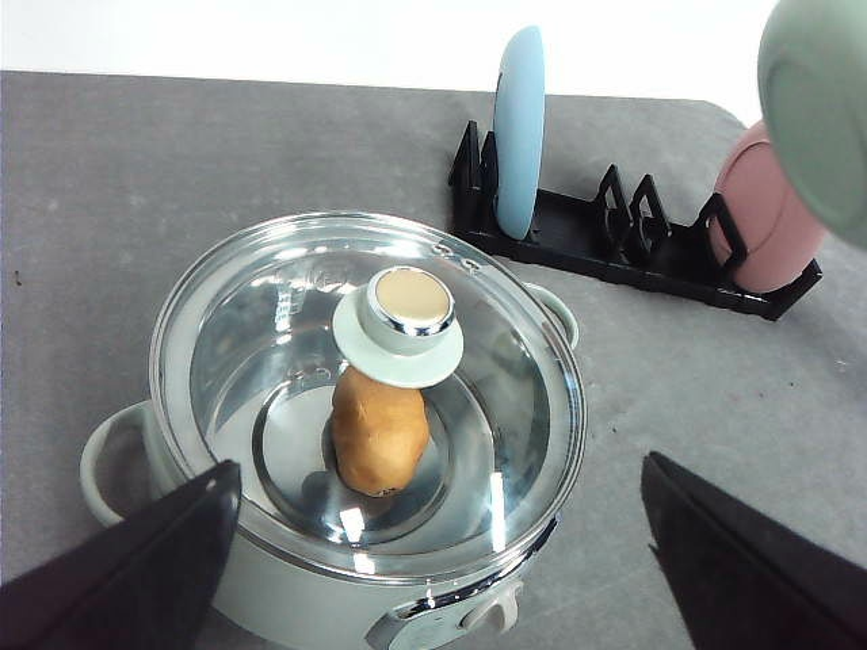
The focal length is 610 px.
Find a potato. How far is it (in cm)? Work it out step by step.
Pixel: (381, 434)
Edges: (332, 421), (422, 452)
Span in pixels = √((422 − 332)² + (452 − 421)²) = 95 px
Actual span ≈ 6.0 cm
Depth = focal length × actual span / span in pixels = 610 × 6.0 / 95 = 38.5 cm
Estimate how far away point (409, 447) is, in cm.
37.1
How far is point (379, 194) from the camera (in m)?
0.677
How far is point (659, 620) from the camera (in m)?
0.449
